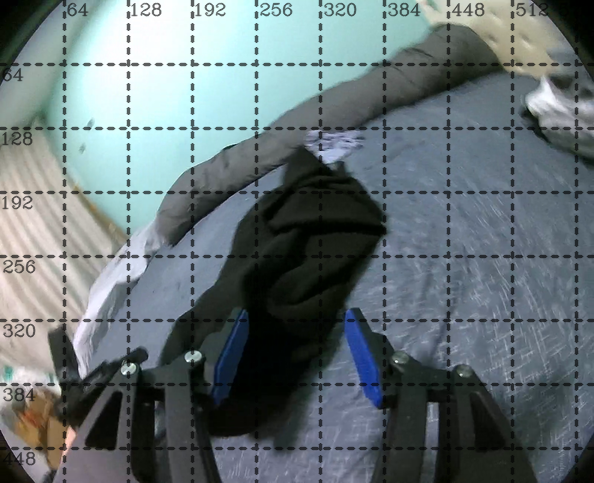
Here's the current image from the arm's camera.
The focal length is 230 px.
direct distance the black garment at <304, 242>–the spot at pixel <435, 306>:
15.8 cm
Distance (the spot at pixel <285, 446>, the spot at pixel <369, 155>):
55.4 cm
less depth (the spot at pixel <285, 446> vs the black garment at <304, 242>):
the spot at pixel <285, 446>
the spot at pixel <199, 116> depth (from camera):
99.4 cm
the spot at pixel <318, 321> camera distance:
22.0 cm
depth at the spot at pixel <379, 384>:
7.0 cm
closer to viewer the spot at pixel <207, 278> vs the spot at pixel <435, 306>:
the spot at pixel <435, 306>
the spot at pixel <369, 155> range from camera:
48.1 cm
